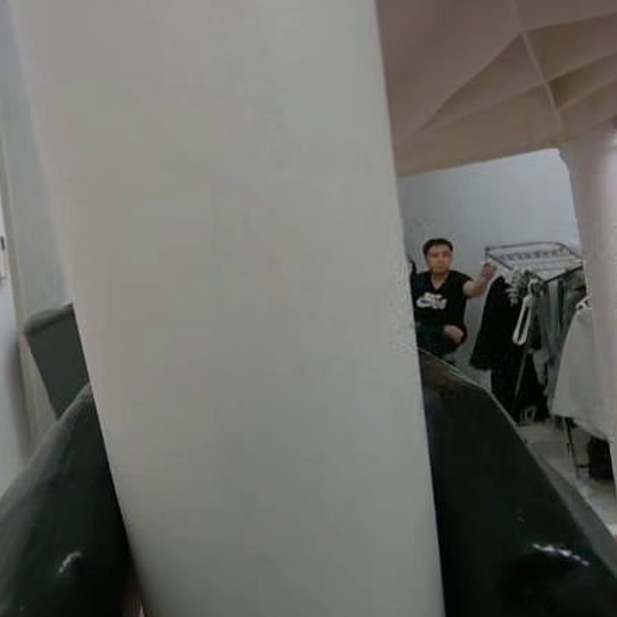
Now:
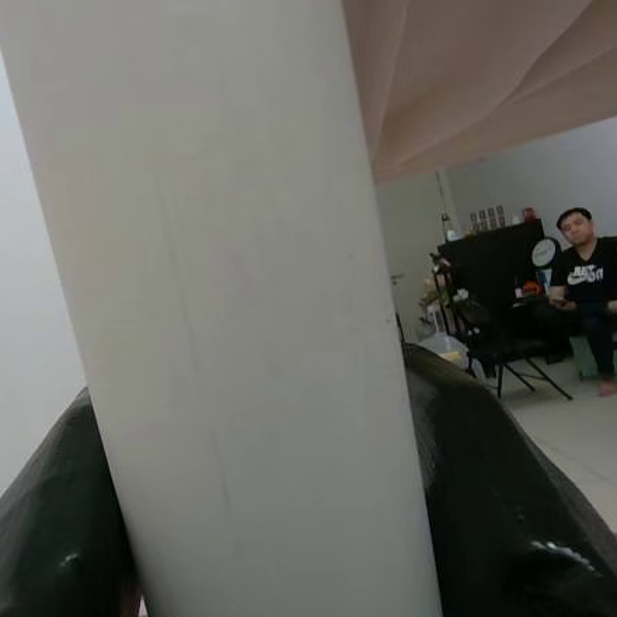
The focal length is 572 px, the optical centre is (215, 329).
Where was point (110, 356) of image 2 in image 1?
moved
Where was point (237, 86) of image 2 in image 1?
out of view
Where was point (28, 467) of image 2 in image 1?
on the gripper
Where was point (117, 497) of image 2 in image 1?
on the gripper
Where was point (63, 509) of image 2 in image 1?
on the gripper
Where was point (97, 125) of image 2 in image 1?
out of view
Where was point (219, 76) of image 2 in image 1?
out of view
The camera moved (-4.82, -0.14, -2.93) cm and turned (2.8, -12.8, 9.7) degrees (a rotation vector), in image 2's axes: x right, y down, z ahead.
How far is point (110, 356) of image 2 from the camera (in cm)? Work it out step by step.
In image 1: it moved, so can't triangulate
Depth by eye ≈ 6.1 cm
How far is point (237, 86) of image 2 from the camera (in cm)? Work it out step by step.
In image 1: out of view, so can't triangulate
Depth by eye ≈ 5.5 cm
